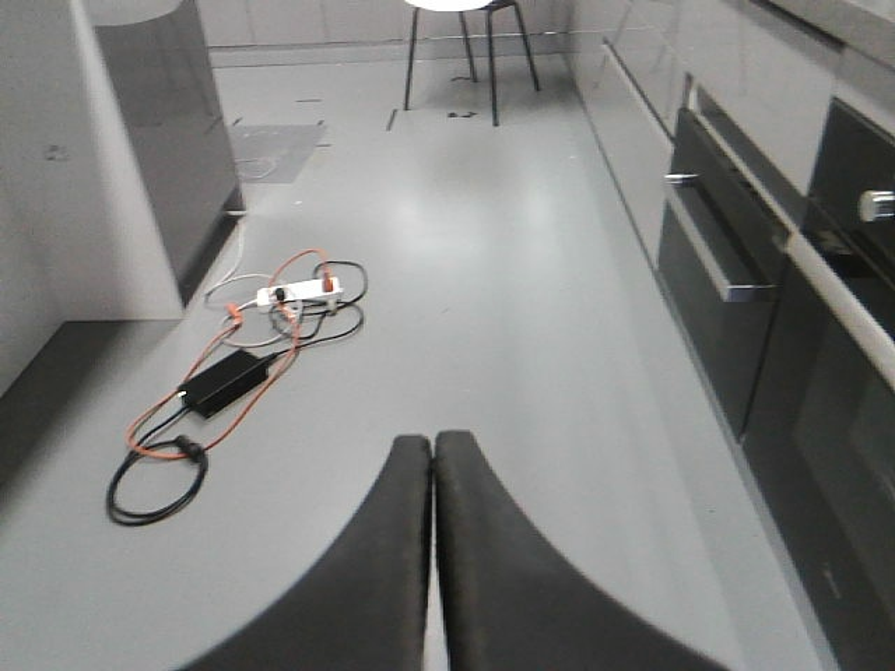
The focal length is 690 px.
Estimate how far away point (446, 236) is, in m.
2.11
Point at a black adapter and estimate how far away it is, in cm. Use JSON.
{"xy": [238, 373], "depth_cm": 151.2}
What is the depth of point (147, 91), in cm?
165.2
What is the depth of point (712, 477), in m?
1.28
